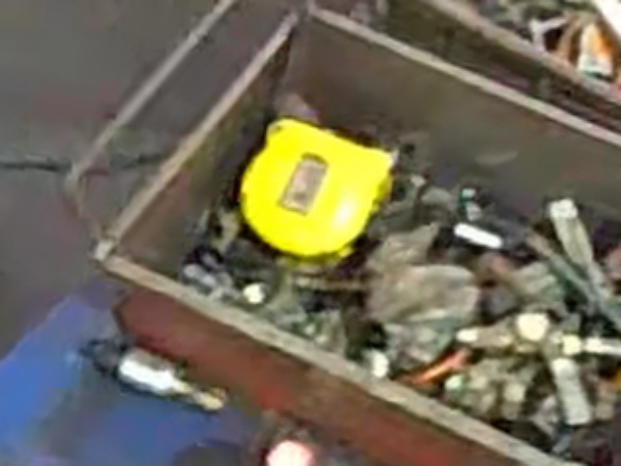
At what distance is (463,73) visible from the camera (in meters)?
1.025

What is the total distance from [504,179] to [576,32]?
125 millimetres

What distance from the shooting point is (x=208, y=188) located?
984 mm

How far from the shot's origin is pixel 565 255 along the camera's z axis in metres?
0.954

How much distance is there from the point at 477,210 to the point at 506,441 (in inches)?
8.84

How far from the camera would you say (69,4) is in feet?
7.964

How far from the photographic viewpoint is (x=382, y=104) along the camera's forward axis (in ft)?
3.481

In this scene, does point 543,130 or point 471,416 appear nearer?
point 471,416

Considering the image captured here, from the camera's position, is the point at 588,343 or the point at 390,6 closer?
the point at 588,343

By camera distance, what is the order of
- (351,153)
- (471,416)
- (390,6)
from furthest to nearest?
(390,6) > (351,153) > (471,416)

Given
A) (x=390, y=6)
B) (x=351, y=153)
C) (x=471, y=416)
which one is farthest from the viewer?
(x=390, y=6)

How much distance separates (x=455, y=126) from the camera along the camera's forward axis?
1.024m

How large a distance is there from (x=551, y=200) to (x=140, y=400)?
0.940 feet

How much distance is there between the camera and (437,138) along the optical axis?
3.378ft

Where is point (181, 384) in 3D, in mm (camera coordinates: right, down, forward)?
(-75, 88, 922)

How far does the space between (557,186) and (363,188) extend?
0.129 metres

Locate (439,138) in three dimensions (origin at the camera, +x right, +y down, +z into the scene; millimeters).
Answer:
(85, -62, 1030)

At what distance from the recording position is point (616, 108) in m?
0.983

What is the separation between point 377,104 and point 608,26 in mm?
164

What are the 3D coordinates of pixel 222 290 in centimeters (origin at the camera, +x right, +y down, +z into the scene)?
(-5.3, 3.5, 95.0)

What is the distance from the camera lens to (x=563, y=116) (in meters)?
0.985

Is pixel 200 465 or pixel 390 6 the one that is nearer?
pixel 200 465

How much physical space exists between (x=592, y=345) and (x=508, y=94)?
0.603 ft
